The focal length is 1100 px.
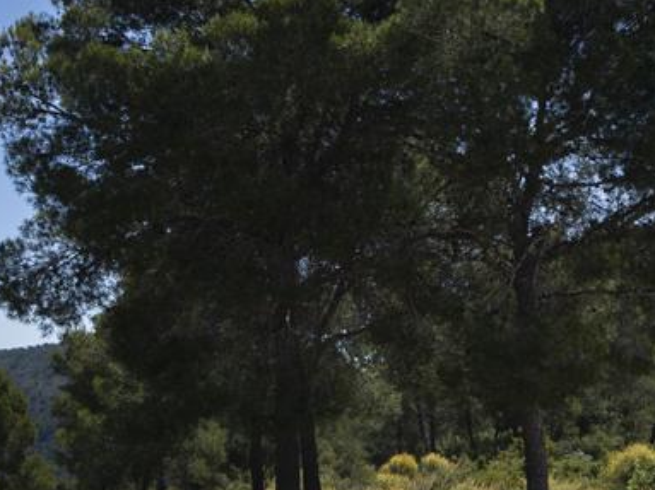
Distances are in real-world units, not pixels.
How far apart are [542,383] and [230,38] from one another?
5249 millimetres

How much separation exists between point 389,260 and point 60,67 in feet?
14.7

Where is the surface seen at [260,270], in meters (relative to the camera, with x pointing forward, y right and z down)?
(13.57, -0.83, 0.32)

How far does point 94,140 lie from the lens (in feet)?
44.6

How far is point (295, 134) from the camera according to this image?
13.8 metres

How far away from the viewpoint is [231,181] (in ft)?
42.2

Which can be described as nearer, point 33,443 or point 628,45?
point 628,45

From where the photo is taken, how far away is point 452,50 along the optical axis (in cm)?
1286

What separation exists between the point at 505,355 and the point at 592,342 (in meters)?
1.14

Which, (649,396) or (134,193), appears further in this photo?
(649,396)

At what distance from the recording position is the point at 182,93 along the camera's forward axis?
12.4 meters

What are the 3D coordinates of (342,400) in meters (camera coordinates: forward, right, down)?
(14.44, 0.20, 2.07)

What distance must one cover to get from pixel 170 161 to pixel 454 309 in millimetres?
3821

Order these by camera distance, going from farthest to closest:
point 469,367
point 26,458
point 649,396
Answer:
point 26,458, point 649,396, point 469,367

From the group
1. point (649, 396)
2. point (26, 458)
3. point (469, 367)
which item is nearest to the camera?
point (469, 367)

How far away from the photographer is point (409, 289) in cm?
1330

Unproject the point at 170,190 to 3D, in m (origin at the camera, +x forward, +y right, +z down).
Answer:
(13.08, -1.88, -0.64)

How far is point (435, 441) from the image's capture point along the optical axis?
53.4m

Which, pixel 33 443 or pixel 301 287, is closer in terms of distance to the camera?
pixel 301 287

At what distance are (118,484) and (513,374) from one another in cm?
1229

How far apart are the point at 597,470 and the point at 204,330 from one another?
56.6 ft

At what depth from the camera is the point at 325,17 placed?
12.6 meters

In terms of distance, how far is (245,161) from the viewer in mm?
12986
